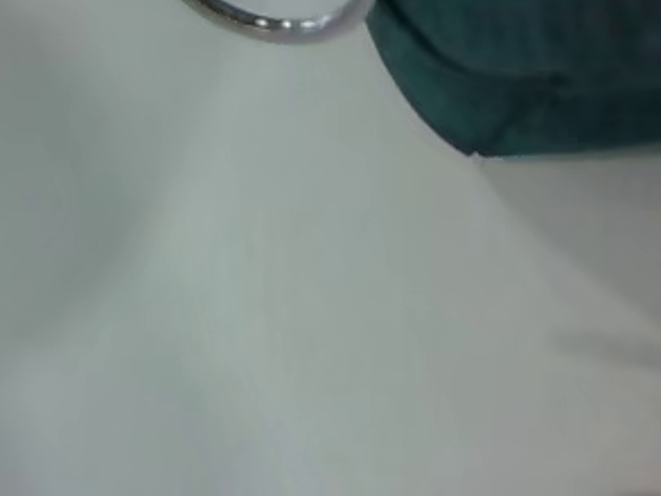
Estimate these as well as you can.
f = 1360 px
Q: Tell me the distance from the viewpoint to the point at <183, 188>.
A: 0.268 m.
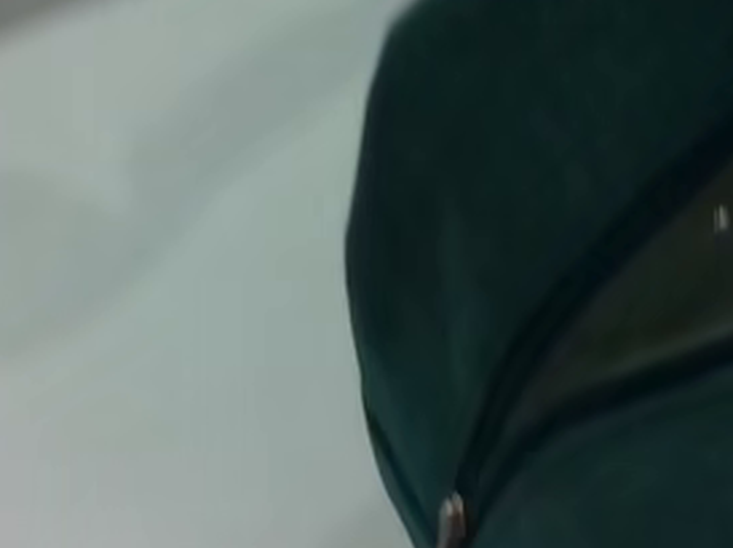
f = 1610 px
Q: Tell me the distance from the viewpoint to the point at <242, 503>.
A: 0.484 m.
